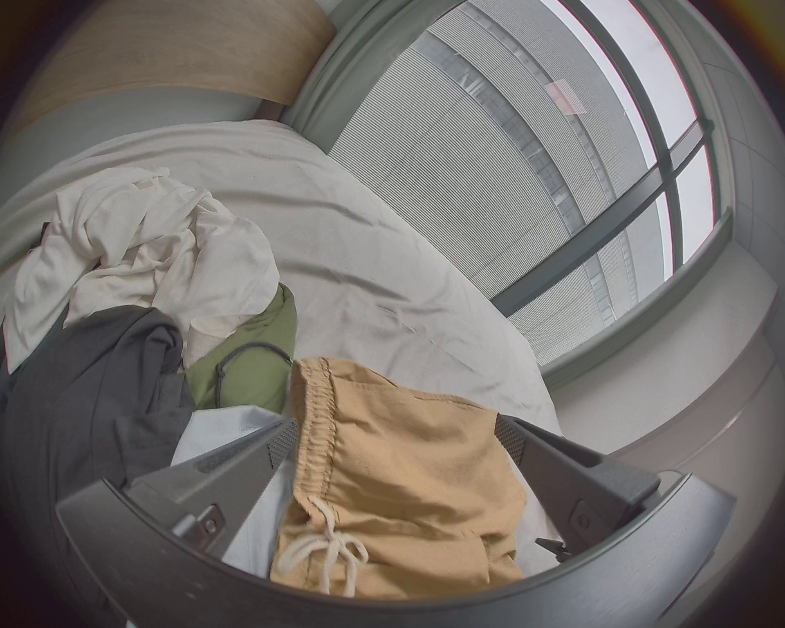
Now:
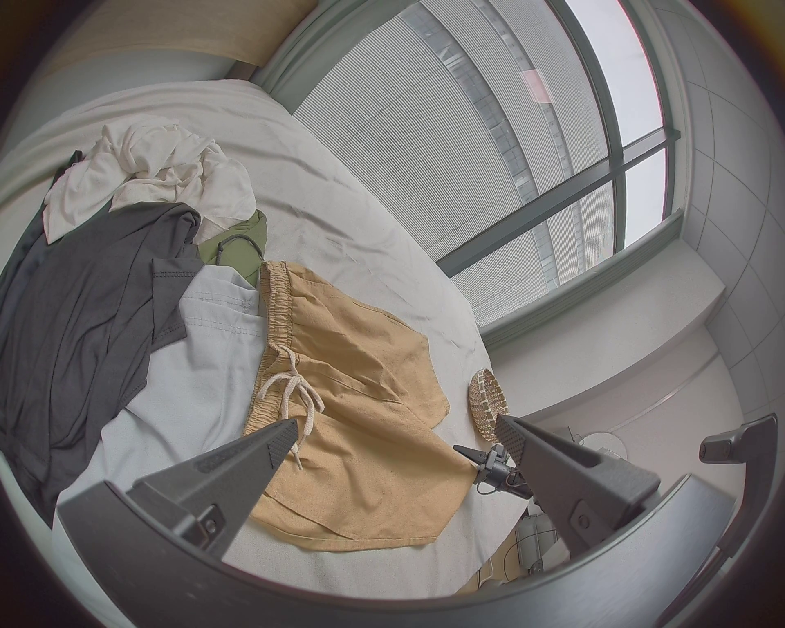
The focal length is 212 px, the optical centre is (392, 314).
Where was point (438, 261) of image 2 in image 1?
[493, 300]
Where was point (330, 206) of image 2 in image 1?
[377, 259]
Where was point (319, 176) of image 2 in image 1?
[361, 222]
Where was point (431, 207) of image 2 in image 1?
[483, 242]
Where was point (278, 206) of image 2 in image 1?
[313, 272]
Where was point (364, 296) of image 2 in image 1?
[427, 381]
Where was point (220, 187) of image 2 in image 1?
[218, 265]
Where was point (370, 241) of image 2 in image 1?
[426, 297]
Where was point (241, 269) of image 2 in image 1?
[257, 395]
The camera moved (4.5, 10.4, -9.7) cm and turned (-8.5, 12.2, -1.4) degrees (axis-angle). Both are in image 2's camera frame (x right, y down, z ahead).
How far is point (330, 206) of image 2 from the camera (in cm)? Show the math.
Same point in image 1: (377, 259)
Lens distortion: too large to triangulate
Estimated depth ~ 55.0 cm
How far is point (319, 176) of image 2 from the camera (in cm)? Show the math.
Same point in image 1: (361, 222)
Lens distortion: too large to triangulate
Estimated depth ~ 58.8 cm
